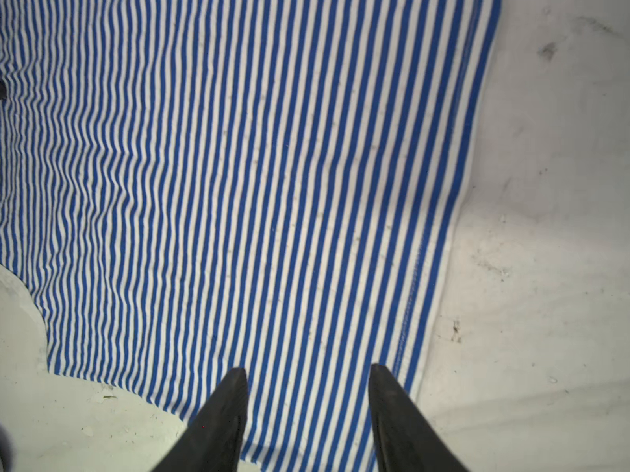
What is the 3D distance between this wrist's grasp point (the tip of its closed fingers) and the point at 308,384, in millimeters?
119

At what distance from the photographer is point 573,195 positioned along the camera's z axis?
0.483ft

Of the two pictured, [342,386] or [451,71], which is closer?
[451,71]

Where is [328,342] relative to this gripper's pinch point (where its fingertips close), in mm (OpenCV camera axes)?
(14, 24, 98)

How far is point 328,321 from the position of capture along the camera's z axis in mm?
191

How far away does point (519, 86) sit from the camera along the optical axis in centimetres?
14.7

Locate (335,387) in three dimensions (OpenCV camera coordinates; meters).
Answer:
(0.014, 0.102, 0.195)

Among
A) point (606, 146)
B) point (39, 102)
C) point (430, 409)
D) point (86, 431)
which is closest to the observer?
point (606, 146)

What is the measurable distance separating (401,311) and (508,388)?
2.86 inches

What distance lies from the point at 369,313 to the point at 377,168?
0.297ft

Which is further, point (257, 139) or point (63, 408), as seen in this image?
point (63, 408)

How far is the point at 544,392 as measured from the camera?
161mm

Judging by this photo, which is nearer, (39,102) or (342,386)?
(342,386)

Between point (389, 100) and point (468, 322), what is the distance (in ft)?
0.450

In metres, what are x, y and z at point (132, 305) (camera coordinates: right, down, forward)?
(-0.168, 0.060, 0.239)

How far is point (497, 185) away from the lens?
0.156 m

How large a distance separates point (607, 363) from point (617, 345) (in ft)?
0.034

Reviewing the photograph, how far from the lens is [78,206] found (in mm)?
245

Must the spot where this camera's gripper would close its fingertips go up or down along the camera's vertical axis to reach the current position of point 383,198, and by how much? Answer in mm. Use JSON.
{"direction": "up", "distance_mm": 71}

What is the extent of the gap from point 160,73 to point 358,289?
221mm

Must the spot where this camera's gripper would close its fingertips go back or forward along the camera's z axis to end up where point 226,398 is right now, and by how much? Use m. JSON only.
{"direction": "back", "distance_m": 0.018}

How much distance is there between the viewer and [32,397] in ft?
0.970

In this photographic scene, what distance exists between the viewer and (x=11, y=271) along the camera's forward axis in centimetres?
28.3

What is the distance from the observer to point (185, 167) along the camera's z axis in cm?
20.9

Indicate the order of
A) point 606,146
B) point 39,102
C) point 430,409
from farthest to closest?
point 39,102, point 430,409, point 606,146

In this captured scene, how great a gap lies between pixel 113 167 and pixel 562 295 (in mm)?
338

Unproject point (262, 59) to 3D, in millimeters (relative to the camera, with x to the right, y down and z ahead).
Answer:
(-38, -117, 183)
